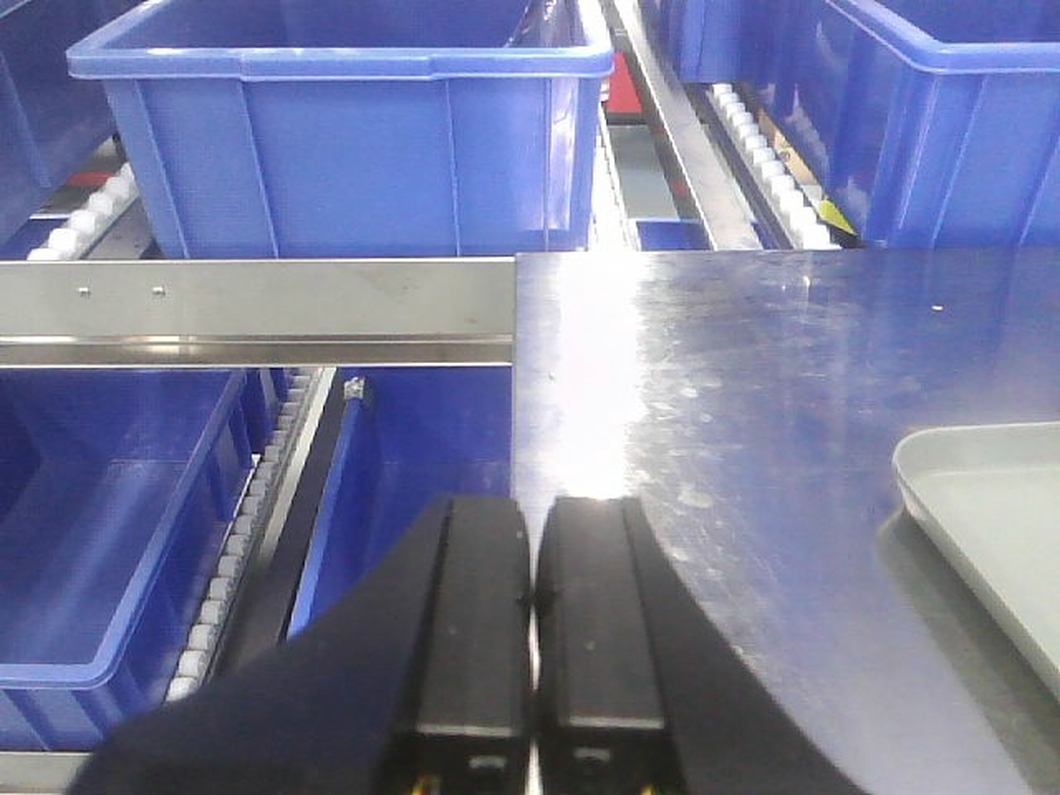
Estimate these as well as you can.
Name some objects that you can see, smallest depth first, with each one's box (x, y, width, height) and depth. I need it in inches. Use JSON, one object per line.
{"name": "gray plastic tray", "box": [893, 422, 167, 277], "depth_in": 13.1}
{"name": "blue plastic bin", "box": [68, 0, 545, 257], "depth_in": 21.5}
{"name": "blue plastic bin", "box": [747, 0, 313, 247], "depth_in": 21.8}
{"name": "blue plastic bin", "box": [658, 0, 92, 83], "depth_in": 36.0}
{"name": "blue plastic bin", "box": [0, 371, 250, 379], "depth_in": 44.7}
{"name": "blue plastic bin", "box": [290, 366, 222, 268], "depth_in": 44.9}

